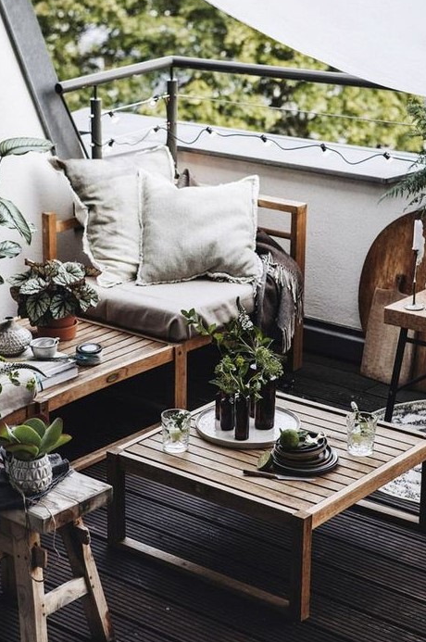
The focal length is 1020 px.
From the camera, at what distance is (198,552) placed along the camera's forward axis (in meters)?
2.92

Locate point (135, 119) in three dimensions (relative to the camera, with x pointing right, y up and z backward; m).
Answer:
(-0.38, 0.99, -5.05)

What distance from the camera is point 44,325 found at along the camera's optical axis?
138 inches

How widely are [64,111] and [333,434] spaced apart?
2004 millimetres

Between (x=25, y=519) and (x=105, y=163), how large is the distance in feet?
7.18

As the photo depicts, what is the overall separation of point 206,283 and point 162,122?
1159 mm

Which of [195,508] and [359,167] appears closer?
[195,508]

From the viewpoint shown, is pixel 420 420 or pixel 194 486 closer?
pixel 194 486

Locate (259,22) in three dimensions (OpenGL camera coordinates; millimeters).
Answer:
(15, 93, -322)

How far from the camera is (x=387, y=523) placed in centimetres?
312

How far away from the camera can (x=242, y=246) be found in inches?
159

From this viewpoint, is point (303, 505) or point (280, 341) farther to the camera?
point (280, 341)

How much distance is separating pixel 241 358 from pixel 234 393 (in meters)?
0.10

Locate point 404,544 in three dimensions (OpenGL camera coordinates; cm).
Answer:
(56, -65, -300)

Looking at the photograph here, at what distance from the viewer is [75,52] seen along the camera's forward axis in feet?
35.3

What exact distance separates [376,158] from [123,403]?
1553 mm

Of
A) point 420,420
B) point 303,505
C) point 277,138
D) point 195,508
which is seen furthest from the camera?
point 277,138

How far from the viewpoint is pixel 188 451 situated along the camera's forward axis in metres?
2.85

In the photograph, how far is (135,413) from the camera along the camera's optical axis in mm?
3840

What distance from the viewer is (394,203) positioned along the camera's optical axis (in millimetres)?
4249

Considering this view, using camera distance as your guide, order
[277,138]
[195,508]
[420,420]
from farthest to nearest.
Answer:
[277,138]
[420,420]
[195,508]

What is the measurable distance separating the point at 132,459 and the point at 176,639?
1.66ft

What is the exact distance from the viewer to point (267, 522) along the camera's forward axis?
313cm
